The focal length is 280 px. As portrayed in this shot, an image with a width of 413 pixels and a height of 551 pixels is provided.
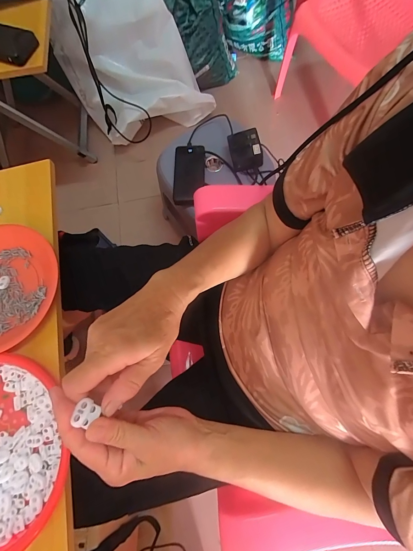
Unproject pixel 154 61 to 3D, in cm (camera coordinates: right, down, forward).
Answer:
(-17.1, -70.8, 91.7)

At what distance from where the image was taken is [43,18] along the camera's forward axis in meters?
0.605

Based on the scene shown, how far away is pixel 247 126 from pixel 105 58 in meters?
0.562

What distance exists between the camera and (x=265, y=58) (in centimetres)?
106.3

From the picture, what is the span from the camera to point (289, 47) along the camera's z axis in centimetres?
85.9

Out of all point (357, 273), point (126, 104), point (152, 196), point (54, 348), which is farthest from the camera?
point (152, 196)

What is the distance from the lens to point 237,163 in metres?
0.655

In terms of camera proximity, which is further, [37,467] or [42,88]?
[42,88]

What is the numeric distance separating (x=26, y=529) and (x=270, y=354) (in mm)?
356

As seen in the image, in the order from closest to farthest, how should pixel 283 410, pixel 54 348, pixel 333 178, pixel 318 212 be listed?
pixel 333 178
pixel 318 212
pixel 283 410
pixel 54 348

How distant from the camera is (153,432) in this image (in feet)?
0.813

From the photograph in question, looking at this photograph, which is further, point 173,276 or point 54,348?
point 54,348

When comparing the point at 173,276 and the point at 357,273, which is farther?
the point at 173,276

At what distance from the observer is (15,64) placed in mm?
547

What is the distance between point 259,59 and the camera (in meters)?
1.068

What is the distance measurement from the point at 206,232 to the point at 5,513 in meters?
0.466

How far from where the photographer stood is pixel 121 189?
1037mm

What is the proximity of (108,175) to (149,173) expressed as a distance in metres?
0.153

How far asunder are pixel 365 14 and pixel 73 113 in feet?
3.356

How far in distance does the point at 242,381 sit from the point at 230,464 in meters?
0.107

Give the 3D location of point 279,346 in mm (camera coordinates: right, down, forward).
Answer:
(85, 84, 324)

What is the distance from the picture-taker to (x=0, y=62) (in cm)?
55.3

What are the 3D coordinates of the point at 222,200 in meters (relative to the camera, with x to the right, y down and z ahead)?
(0.026, -0.121, 0.445)
